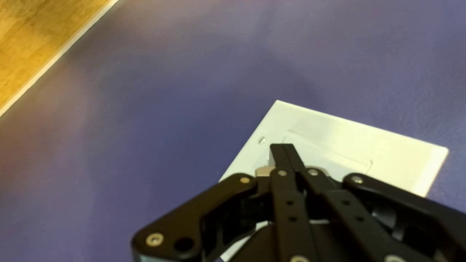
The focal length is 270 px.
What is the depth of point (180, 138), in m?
0.277
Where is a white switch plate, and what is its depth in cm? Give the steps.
Location: (342, 146)
Edges: (248, 140), (446, 156)
Size in pixels = sqrt((446 - 248)^2 + (156 - 140)^2) = 199 px
Actual size ≈ 13.0 cm
Depth = focal length * actual size / size in pixels = 270 * 13.0 / 199 = 17.6 cm
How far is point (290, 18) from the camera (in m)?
0.295
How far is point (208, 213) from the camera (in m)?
0.097
